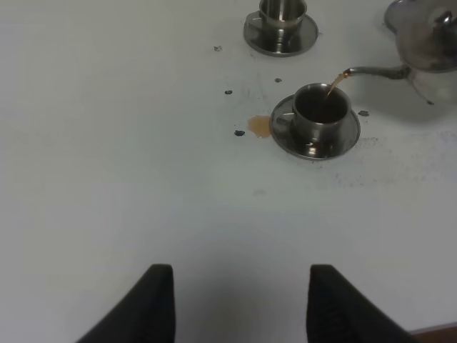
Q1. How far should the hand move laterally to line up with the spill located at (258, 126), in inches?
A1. 1.1 in right to line up with the spill located at (258, 126).

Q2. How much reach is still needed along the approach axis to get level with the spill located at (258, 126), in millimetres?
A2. The spill located at (258, 126): 341 mm.

